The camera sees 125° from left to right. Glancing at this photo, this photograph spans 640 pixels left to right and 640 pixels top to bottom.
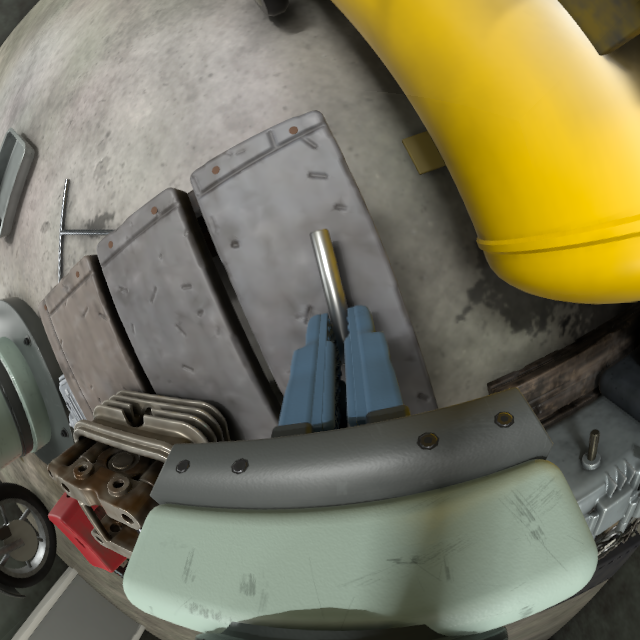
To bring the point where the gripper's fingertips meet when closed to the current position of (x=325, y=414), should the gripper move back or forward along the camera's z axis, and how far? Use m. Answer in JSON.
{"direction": "back", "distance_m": 0.067}

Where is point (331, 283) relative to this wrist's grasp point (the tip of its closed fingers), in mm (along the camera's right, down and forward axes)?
(-7, -25, -11)

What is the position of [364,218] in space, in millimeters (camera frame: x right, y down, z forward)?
(25, -56, 155)

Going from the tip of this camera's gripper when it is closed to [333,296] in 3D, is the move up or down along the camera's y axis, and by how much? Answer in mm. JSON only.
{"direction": "up", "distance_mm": 18}

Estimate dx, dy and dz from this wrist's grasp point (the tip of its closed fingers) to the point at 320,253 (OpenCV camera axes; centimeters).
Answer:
(-1.2, -3.9, -1.3)

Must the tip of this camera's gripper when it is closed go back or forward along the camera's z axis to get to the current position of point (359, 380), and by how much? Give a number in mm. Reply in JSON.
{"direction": "back", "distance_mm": 58}

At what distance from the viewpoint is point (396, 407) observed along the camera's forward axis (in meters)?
0.077

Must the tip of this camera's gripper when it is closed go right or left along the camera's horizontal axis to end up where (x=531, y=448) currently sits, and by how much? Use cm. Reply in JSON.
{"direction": "right", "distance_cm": 2.9}

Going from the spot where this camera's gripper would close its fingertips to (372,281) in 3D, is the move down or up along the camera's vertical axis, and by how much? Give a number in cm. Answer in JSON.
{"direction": "up", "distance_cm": 2.9}

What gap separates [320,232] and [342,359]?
6.5cm

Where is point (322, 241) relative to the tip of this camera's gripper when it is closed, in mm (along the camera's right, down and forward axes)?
(-11, -45, -15)

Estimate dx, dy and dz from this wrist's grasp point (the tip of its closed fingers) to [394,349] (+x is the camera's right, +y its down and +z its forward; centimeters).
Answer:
(3.2, 1.1, 1.8)

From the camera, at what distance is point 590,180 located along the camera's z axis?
75 millimetres

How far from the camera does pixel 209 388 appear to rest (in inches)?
7.55

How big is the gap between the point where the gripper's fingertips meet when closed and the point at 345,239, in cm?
5.2

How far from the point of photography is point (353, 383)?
95 millimetres

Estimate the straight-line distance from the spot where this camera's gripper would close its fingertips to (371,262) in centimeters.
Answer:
4.3

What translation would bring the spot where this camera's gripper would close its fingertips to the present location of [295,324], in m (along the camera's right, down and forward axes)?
(-0.027, -0.004, 0.021)
